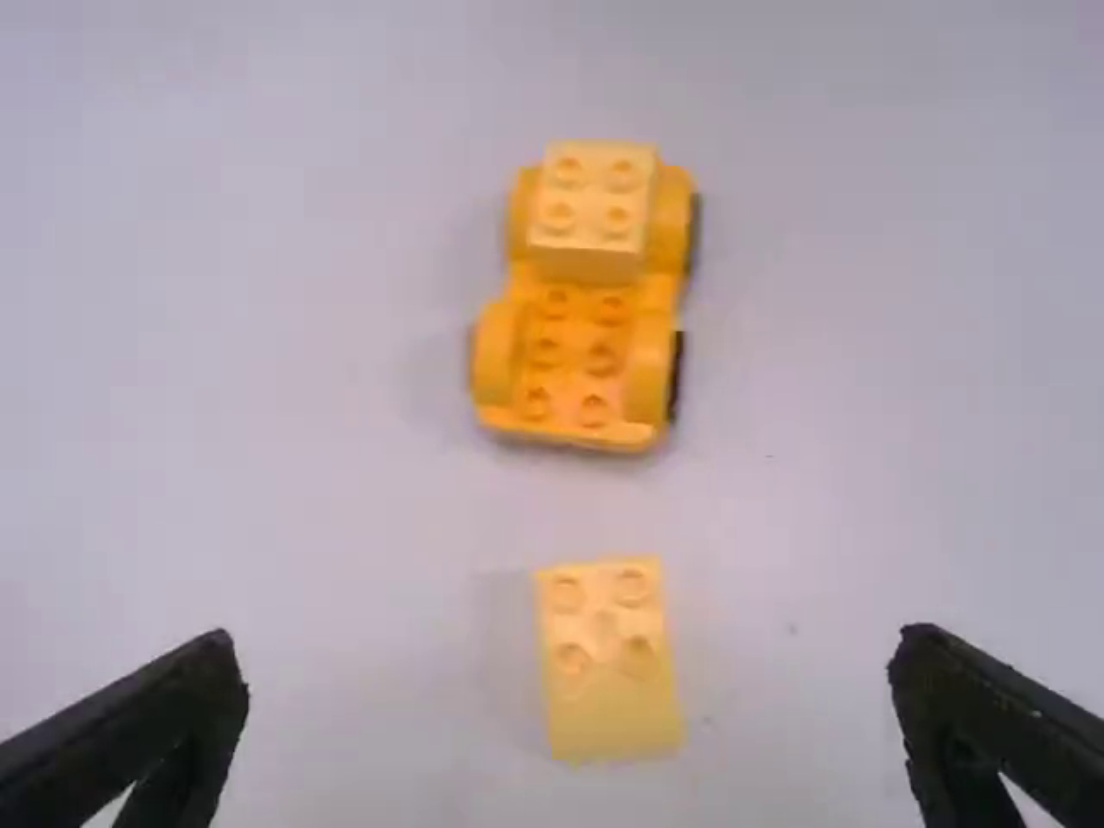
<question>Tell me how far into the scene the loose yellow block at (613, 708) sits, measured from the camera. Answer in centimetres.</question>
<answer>About 15.9 cm</answer>
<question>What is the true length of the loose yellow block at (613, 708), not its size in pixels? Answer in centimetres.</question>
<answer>About 4.7 cm</answer>
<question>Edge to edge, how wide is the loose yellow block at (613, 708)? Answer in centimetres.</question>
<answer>About 3.2 cm</answer>
